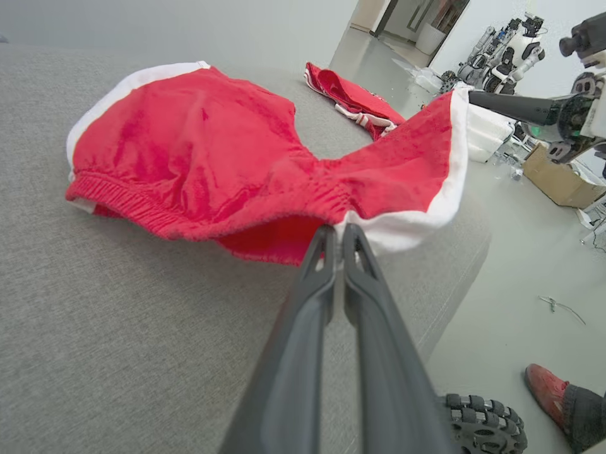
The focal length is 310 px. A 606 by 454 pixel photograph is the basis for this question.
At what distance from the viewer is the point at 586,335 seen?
113.4 cm

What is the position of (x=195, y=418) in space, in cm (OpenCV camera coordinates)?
(-5.7, 10.1, 16.8)

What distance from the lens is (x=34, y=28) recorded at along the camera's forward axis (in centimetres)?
54.8

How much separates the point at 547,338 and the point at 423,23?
4.66m

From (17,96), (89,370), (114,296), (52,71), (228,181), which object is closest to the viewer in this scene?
(89,370)

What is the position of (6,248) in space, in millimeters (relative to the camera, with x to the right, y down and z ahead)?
(-162, 12, 175)

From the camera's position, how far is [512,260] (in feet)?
4.33

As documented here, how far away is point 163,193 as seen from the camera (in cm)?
20.9

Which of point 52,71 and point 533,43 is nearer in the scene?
point 52,71

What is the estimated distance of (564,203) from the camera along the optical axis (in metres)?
2.13

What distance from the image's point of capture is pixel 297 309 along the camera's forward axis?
0.07 meters

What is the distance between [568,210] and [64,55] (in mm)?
2913

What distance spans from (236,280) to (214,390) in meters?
0.07

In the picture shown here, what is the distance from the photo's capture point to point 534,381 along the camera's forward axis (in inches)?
32.75

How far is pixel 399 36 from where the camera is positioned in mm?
4193

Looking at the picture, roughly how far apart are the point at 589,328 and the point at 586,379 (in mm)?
348

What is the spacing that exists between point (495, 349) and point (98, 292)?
106.1 centimetres

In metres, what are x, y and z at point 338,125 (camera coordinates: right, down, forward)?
(0.056, -0.160, 0.474)

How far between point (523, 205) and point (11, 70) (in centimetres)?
228.1

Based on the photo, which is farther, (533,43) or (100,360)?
(533,43)

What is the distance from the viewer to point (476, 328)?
924 millimetres

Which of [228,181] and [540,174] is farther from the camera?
[540,174]

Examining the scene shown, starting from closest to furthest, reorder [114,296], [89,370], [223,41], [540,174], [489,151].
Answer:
[89,370] < [114,296] < [223,41] < [489,151] < [540,174]
